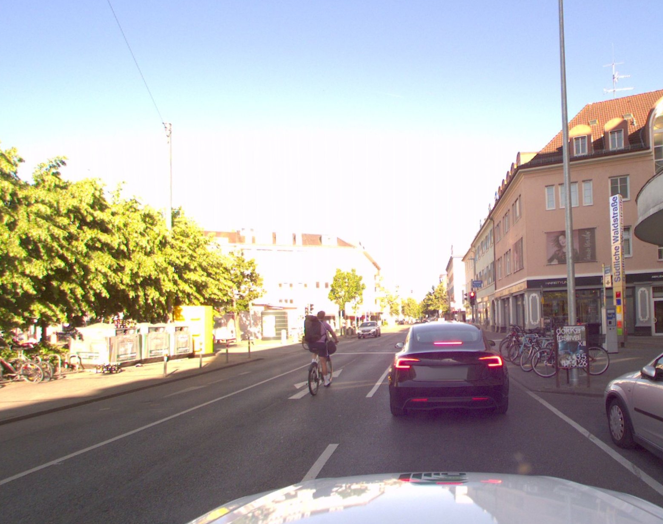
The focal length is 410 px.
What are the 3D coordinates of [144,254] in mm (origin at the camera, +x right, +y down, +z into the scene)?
(-7148, -149, 18978)

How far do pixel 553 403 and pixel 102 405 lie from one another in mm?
9347

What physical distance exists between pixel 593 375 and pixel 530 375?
1475 mm

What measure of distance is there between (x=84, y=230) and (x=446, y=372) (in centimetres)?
1525

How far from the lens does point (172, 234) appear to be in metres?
21.9

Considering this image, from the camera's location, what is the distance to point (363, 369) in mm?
12413

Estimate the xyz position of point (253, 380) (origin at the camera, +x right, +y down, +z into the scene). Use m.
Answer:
(-2.02, 3.25, 11.82)

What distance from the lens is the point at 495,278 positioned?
37.2m

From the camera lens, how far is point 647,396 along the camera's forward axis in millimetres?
3318

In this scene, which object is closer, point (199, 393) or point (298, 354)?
point (199, 393)

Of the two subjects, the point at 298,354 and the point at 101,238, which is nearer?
the point at 101,238

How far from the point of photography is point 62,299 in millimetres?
16571

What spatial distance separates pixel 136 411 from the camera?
8.66 metres

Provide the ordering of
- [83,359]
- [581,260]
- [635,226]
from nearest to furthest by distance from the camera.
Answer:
[635,226] → [83,359] → [581,260]

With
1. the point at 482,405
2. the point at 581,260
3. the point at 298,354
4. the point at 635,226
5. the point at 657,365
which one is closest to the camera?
the point at 657,365

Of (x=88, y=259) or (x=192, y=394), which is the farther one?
(x=88, y=259)

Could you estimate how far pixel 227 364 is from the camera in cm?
1777

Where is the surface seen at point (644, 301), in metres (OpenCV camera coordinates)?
(18.51, 2.09, 20.97)

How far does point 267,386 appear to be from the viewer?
10302 millimetres

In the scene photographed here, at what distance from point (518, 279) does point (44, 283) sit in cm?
2555

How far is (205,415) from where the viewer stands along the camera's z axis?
7354 mm

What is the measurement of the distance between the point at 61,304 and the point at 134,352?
264cm

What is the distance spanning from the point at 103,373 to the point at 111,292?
371 centimetres
